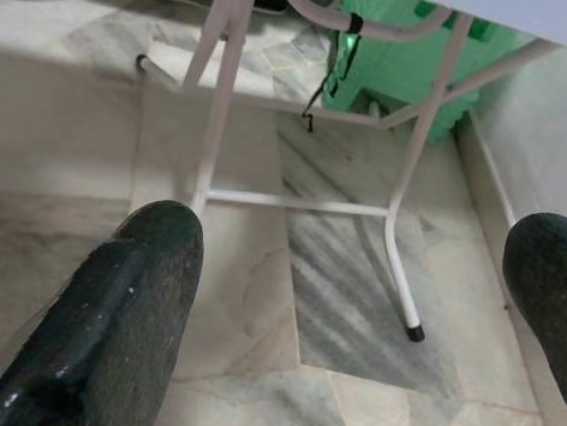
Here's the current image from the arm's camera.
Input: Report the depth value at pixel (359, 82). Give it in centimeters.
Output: Somewhere near 103.9 cm.
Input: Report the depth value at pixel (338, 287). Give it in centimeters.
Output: Somewhere near 90.0 cm.
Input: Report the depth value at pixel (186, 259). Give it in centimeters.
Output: Somewhere near 9.0 cm.
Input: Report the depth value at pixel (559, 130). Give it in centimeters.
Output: Somewhere near 92.4 cm.
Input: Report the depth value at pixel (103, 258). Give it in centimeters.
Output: Somewhere near 7.3 cm.
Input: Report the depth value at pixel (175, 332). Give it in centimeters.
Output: Somewhere near 8.9 cm.
